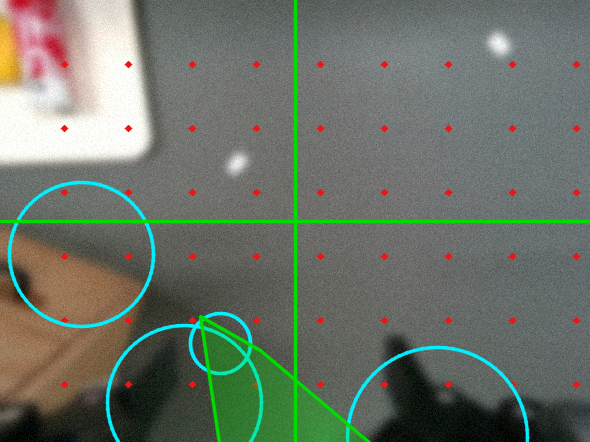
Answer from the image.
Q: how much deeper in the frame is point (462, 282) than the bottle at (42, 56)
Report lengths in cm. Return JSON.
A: {"result_cm": 10.5}
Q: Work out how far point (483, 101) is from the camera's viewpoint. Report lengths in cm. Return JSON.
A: {"result_cm": 47.2}
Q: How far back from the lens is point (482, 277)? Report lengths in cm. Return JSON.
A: {"result_cm": 53.5}
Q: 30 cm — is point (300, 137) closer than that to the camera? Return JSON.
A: {"result": false}
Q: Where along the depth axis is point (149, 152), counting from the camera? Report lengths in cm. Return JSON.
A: {"result_cm": 49.2}
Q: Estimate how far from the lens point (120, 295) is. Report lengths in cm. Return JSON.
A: {"result_cm": 49.9}
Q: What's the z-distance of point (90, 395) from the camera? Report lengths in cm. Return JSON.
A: {"result_cm": 9.8}
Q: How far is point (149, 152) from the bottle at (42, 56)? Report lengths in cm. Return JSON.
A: {"result_cm": 16.3}
